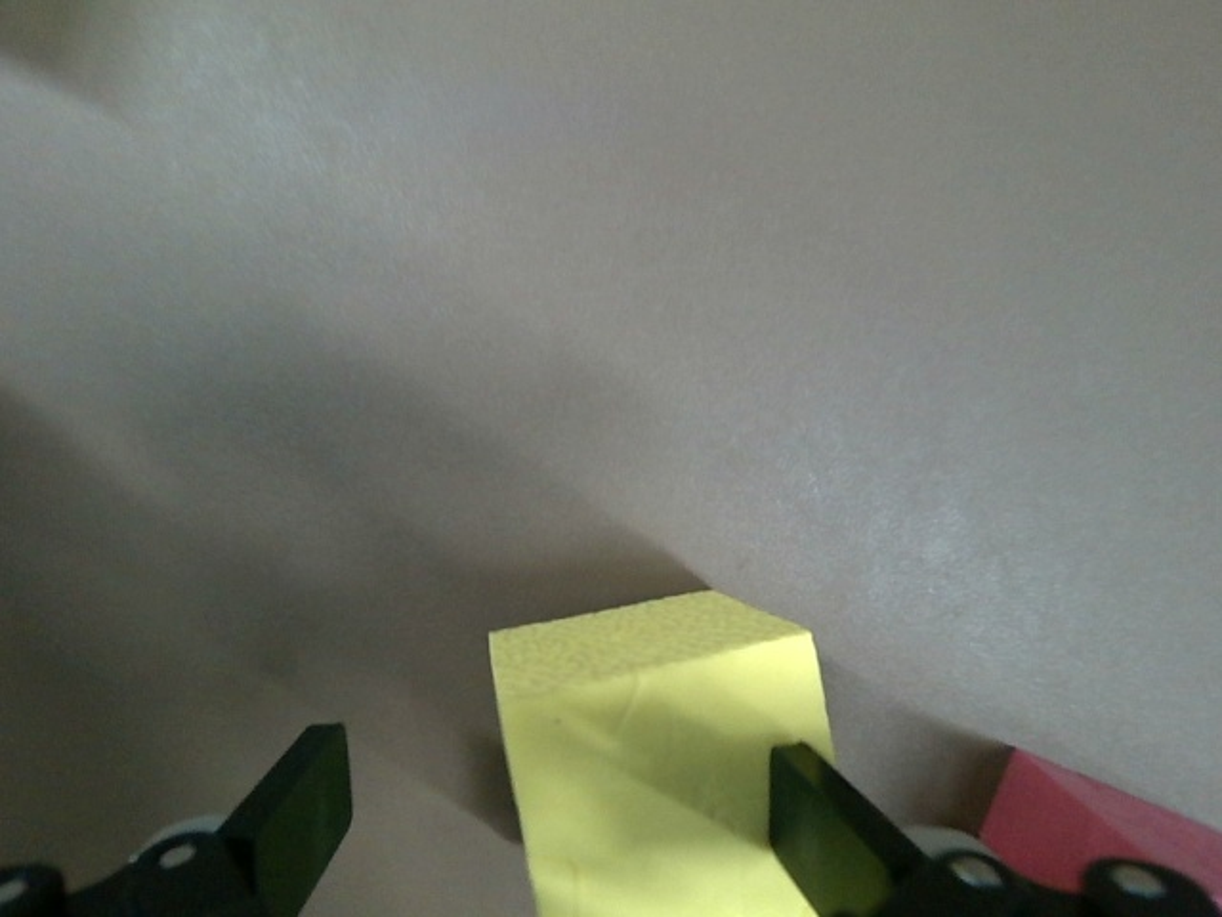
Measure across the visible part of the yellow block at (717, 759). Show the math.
Physical size ≈ 5.8 cm
Opposite edges: (516, 793), (829, 741)
Size in the image = sqrt((829 - 516)^2 + (793 - 741)^2) = 317 px
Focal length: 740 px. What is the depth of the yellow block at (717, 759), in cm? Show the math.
Depth = focal length * physical size / size in the image = 740 * 5.8 / 317 = 13.5 cm
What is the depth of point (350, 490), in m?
0.19
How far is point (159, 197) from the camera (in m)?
0.19
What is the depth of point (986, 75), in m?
0.19
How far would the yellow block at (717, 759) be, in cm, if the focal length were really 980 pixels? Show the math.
Depth = focal length * physical size / size in the image = 980 * 5.8 / 317 = 17.9 cm
